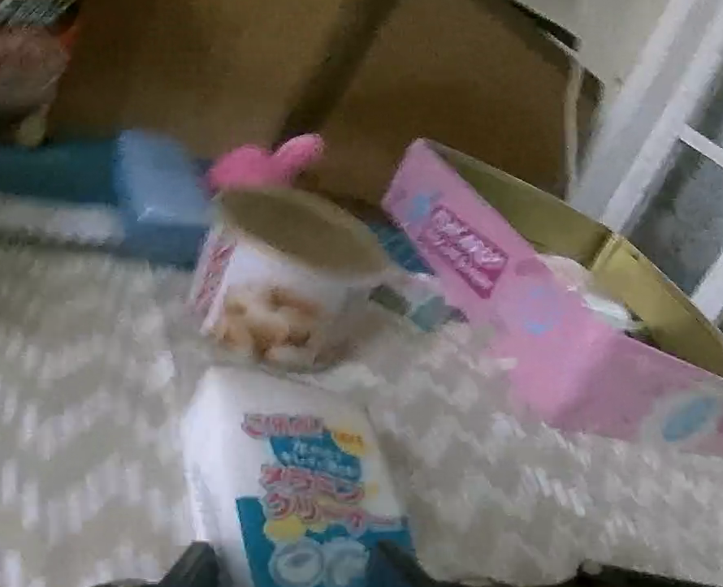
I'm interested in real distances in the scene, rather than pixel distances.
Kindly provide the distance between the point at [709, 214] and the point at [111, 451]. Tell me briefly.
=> I get 27.1 inches.
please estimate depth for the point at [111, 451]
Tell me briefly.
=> It's about 6.7 inches away.
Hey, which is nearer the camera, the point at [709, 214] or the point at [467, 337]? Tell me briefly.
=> Looks like the point at [467, 337].
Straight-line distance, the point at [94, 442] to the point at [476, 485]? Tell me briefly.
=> 6.1 inches or so.
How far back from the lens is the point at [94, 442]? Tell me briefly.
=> Somewhere near 6.7 inches.
